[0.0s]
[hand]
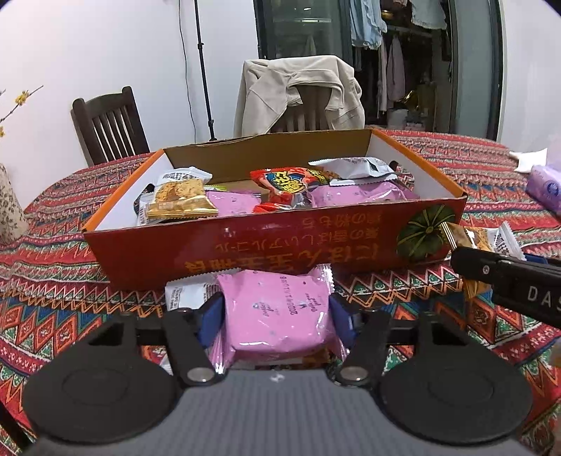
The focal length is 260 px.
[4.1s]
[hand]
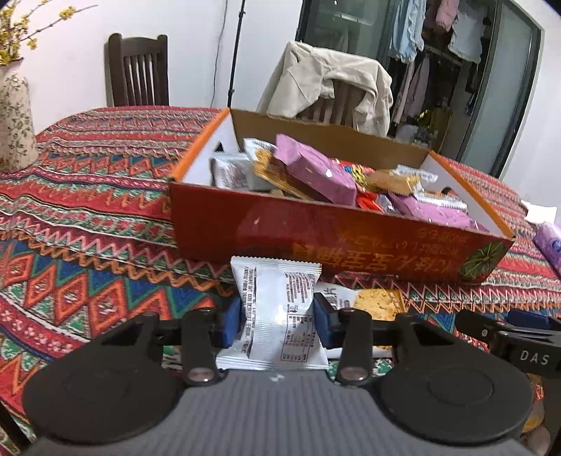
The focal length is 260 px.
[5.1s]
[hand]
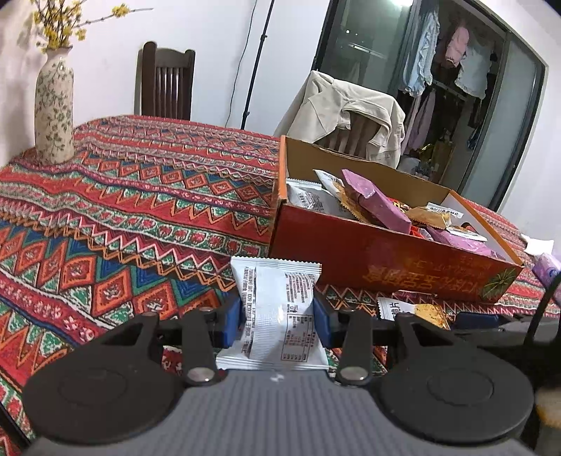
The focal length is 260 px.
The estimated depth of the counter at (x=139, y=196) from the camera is 28.1 cm.
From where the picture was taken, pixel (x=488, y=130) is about 172.0 cm away.
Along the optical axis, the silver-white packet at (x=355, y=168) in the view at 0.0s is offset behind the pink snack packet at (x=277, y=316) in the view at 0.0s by 10.2 cm.
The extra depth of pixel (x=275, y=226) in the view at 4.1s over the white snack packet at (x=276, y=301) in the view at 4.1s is 3.6 cm.
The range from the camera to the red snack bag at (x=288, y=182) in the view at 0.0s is 29.9 cm.
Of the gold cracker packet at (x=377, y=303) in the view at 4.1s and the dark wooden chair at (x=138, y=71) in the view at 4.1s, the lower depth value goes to the gold cracker packet.
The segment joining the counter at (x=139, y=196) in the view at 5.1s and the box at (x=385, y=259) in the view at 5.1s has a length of 27.5 cm.
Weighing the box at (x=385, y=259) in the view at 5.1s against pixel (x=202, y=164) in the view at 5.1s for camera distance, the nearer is the box at (x=385, y=259) in the view at 5.1s.
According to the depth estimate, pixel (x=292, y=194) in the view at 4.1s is 21.4 cm from the camera.
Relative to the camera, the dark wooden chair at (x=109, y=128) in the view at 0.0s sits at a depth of 79.1 cm.
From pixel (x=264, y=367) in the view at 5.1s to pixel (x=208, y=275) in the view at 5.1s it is 10.0 cm.
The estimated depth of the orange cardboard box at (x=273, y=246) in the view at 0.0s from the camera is 19.0 cm.
